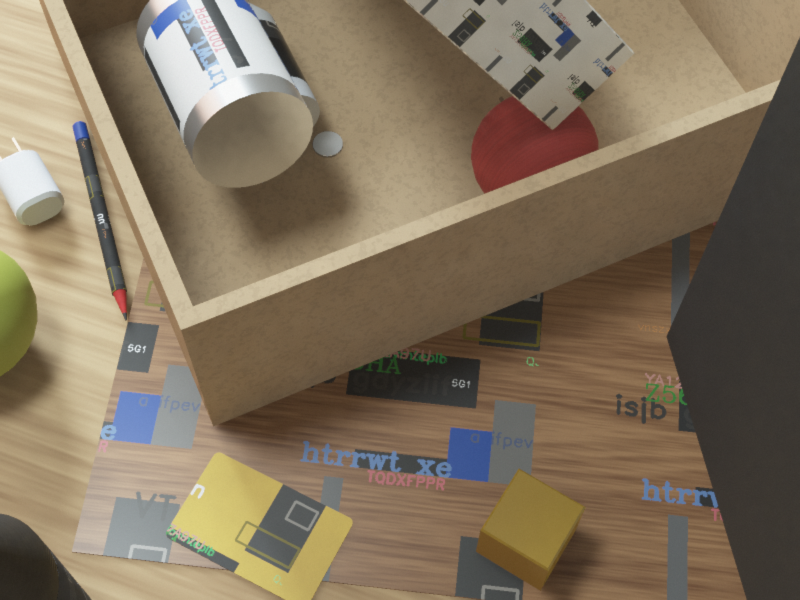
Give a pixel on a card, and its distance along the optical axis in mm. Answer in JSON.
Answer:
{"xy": [260, 529], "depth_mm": 660}

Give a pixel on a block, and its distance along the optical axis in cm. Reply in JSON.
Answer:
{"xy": [529, 529], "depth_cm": 62.1}

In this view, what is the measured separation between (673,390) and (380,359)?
0.546 feet

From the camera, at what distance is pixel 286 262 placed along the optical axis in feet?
2.407

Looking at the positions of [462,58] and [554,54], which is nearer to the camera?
[554,54]

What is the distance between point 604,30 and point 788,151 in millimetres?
271

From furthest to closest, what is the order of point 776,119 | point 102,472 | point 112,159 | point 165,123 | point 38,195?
point 165,123 > point 38,195 > point 102,472 > point 112,159 > point 776,119

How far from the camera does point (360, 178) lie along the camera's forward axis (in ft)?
2.499

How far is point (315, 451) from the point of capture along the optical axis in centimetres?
68.1

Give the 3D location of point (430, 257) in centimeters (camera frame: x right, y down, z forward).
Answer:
(1.5, -2.2, 63.0)

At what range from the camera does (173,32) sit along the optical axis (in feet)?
2.224

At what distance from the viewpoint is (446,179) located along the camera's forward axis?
29.99 inches

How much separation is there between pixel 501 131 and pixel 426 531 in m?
0.225

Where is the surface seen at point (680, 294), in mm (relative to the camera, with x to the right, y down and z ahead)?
(165, -3, 729)

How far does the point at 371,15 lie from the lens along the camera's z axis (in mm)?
822

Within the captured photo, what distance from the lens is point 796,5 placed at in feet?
2.322

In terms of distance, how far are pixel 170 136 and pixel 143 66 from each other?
59 millimetres

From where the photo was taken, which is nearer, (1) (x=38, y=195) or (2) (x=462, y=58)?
(1) (x=38, y=195)

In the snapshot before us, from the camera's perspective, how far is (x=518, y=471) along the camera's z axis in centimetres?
63.6
